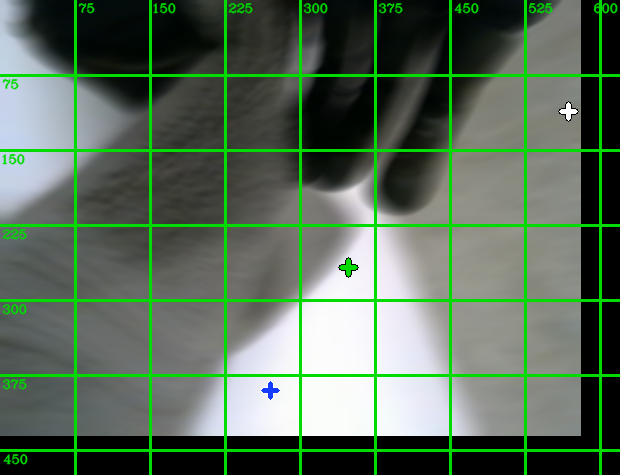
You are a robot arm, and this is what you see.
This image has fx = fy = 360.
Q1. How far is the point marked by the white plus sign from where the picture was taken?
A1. 0.485 m or so.

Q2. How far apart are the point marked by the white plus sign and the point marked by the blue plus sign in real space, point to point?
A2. Roughly 0.531 m.

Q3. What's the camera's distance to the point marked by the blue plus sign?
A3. It's about 0.253 m away.

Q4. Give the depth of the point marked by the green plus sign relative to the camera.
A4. I'd say 0.429 m.

